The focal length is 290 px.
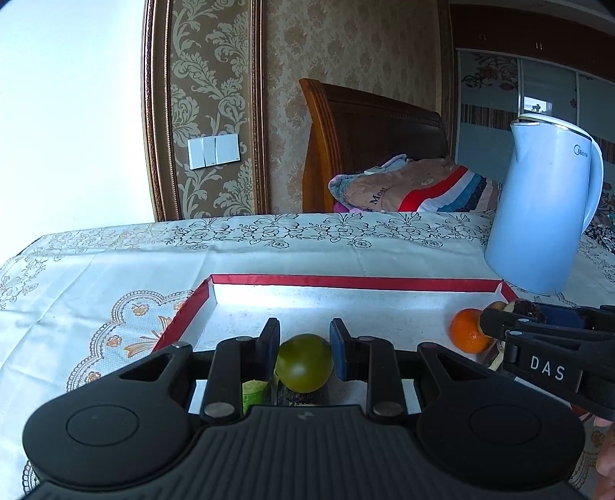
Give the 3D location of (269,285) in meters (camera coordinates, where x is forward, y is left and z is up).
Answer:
(0.273, 0.033, -0.028)

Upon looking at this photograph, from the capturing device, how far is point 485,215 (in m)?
0.55

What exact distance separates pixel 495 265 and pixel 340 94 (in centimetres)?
105.8

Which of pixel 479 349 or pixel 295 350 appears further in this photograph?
pixel 479 349

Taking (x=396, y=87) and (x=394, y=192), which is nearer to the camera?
(x=394, y=192)

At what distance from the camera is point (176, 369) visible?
76mm

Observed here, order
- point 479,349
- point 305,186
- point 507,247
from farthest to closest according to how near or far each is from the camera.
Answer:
point 305,186 > point 507,247 > point 479,349

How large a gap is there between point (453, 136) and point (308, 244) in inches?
122.18

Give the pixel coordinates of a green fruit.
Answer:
(305, 368)

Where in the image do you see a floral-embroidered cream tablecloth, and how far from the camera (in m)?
(115,269), 0.345 m

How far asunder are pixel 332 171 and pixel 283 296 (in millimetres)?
886

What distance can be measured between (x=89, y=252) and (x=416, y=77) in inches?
88.33

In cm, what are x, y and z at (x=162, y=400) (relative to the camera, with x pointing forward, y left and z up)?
(5.8, 3.5, -3.6)

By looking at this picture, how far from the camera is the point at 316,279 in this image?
0.902ft

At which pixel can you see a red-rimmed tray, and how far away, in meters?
[346,282], 0.272 meters

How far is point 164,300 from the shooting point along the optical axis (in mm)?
291

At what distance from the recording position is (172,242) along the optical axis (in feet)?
1.40

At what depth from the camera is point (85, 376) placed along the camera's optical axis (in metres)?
0.18

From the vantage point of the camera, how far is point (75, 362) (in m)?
0.19

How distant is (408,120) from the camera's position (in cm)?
162.2
